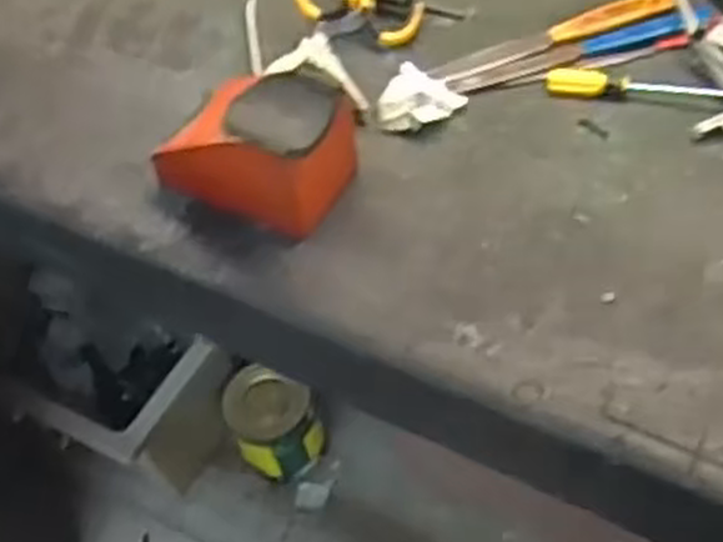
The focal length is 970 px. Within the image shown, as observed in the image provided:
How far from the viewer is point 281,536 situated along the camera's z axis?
3.974ft

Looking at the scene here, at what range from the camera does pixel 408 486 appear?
1182 millimetres

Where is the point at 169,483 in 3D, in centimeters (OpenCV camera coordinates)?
(-24.0, 27.0, 123.8)

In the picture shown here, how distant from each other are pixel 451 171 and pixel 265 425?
682 mm

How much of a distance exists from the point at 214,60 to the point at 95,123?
8.2 centimetres

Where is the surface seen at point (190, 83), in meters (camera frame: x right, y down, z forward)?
(-0.101, -0.112, 0.611)

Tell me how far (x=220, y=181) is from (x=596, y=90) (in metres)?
0.221

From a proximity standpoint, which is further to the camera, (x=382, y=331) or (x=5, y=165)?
(x=5, y=165)

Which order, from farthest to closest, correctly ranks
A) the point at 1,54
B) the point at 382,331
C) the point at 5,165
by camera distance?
the point at 1,54
the point at 5,165
the point at 382,331

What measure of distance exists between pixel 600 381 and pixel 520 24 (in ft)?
0.867

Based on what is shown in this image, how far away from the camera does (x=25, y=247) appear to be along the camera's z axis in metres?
0.575

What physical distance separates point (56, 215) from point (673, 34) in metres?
0.375

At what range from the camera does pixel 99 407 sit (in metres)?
1.262

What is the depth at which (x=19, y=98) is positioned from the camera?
2.029 ft

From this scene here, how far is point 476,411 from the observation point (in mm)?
462

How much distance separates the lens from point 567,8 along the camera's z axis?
0.622 metres

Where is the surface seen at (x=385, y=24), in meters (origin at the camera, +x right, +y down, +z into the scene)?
(0.017, -0.150, 0.613)

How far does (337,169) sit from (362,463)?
74.7cm

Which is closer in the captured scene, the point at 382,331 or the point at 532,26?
the point at 382,331

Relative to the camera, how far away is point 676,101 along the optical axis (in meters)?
0.561

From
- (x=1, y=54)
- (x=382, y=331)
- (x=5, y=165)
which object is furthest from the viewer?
(x=1, y=54)

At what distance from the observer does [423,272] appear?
19.87 inches

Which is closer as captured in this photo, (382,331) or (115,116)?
(382,331)
